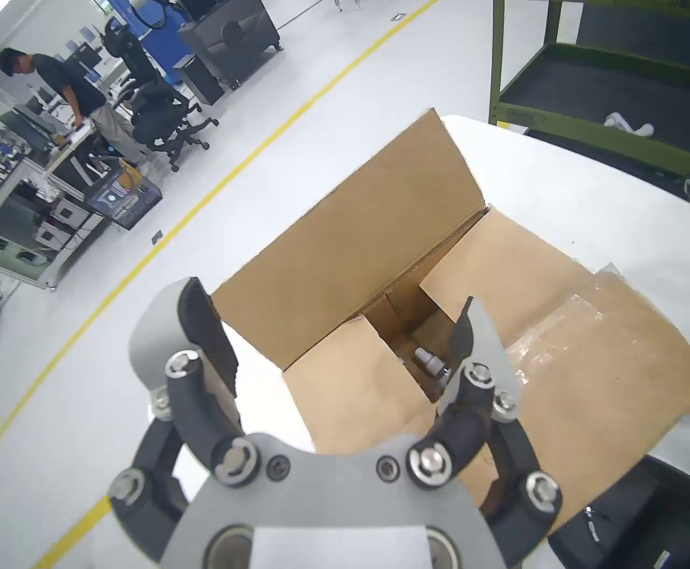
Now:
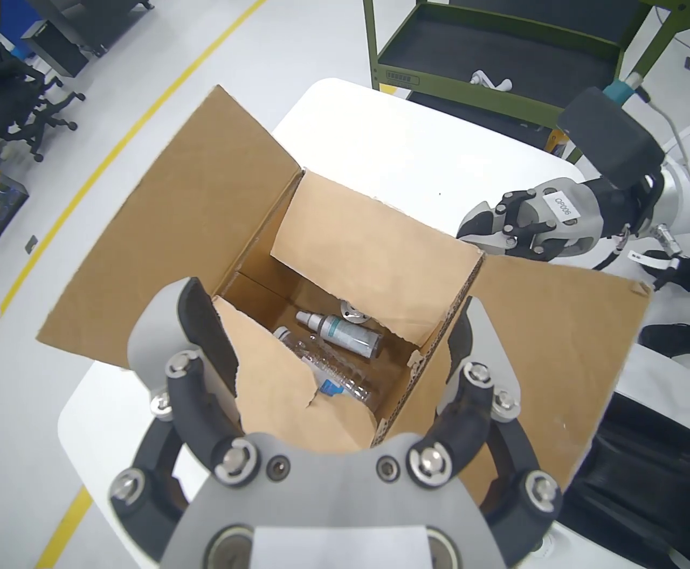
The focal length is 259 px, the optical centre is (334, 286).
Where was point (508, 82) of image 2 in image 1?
[648, 126]
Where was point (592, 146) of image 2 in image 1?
out of view
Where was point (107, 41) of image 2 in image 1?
[241, 77]
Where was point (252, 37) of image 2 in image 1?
[366, 77]
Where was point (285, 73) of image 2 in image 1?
[393, 109]
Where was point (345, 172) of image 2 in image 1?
hidden
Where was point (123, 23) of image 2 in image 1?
[256, 62]
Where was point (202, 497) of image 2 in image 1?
on the gripper
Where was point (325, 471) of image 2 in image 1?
on the gripper
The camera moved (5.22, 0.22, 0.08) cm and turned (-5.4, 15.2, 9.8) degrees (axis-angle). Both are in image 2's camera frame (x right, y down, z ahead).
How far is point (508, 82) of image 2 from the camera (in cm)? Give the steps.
Match in image 1: (648, 126)
Lens distortion: too large to triangulate
Estimated depth ≈ 66.7 cm
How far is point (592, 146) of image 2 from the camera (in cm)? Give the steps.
Match in image 1: out of view, so can't triangulate
Estimated depth ≈ 16.6 cm
